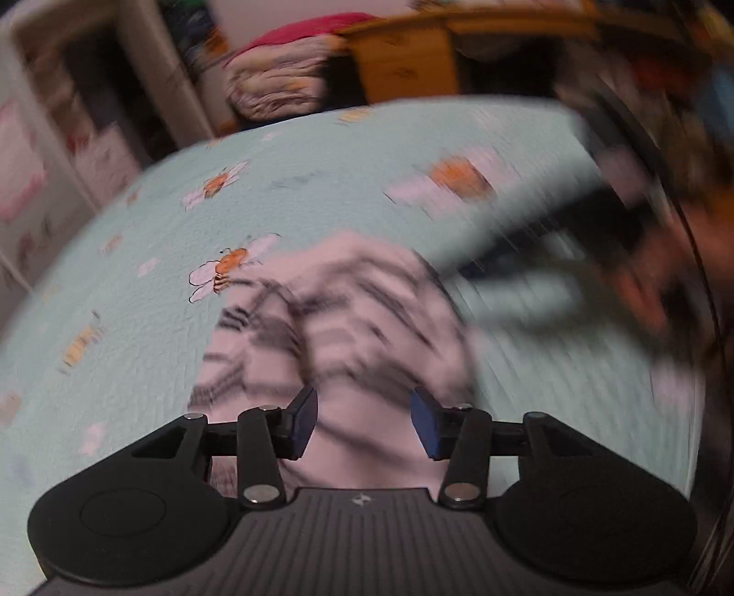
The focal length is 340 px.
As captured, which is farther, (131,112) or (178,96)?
(131,112)

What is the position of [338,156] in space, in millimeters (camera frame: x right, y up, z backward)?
(-40, 276, -569)

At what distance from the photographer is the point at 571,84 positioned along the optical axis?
0.98 meters

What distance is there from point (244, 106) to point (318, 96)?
1.489ft

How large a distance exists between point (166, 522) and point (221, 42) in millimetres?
2899

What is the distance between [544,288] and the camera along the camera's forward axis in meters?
0.26

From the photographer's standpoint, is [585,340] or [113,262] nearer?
[585,340]

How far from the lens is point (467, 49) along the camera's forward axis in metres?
1.01

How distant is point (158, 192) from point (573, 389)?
1098 mm

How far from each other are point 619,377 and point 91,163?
2579 millimetres

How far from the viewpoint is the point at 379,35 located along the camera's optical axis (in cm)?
104.4

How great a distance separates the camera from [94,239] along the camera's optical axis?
0.87m

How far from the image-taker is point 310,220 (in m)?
0.45

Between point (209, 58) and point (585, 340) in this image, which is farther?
point (209, 58)

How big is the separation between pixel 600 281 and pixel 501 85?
1326mm

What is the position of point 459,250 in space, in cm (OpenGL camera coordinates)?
(9.9, 6.0, -32.7)

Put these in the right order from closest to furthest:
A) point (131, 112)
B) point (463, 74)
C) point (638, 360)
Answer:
1. point (638, 360)
2. point (463, 74)
3. point (131, 112)

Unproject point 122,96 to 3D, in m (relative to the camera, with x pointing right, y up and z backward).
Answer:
(-3.133, 2.812, -2.998)

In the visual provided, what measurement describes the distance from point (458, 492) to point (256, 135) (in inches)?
40.75

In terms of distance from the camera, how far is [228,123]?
210.1cm

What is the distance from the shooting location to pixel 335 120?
72.9cm

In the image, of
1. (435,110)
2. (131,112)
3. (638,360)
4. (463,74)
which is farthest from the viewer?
(131,112)

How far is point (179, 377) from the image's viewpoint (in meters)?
0.33
